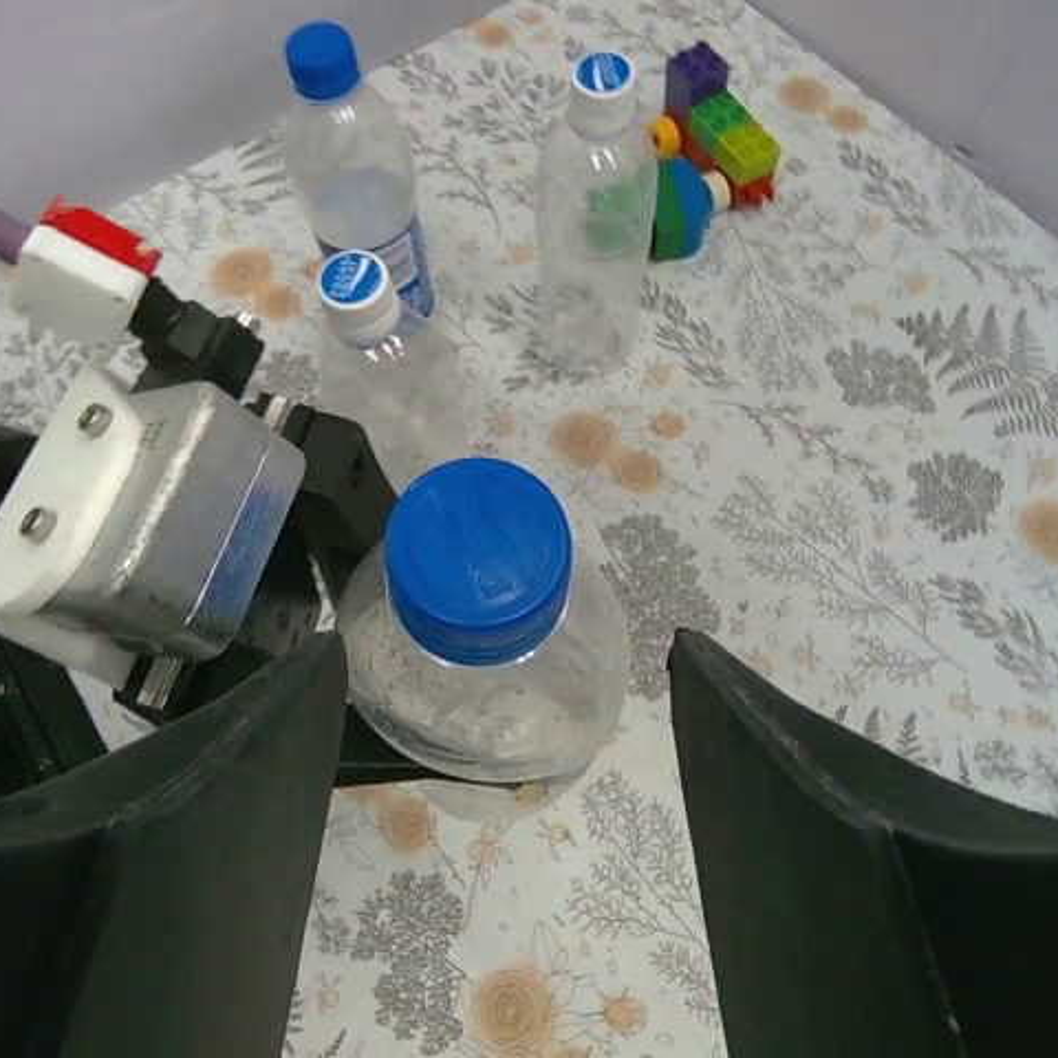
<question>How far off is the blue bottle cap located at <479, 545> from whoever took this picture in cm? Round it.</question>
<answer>13 centimetres</answer>
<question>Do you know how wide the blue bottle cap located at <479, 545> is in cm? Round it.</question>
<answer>3 centimetres</answer>
